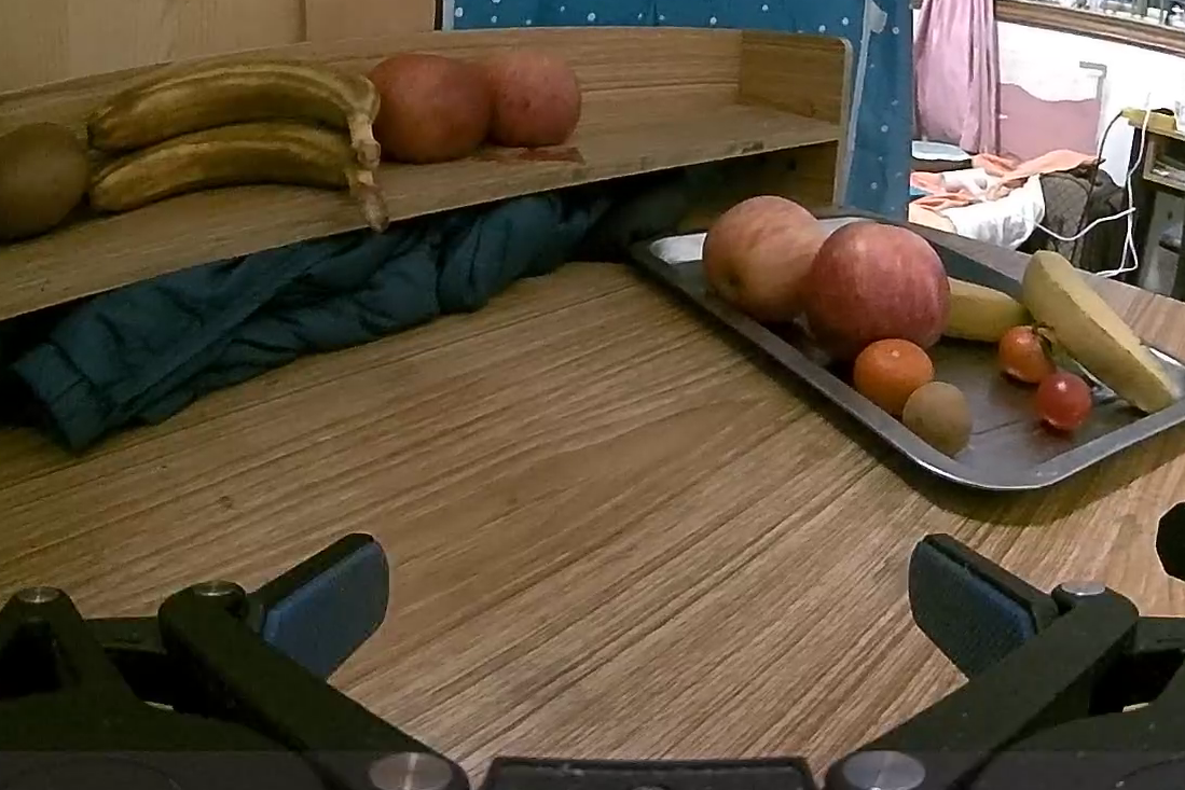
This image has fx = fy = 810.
[request] What is the distance between the camera and the banana at pixel [264, 151], in centimeters?
[reply] 35.8 centimetres
[request] Verify: width of the apple at pixel [876, 282] > 9 centimetres? Answer yes or no.
[reply] No
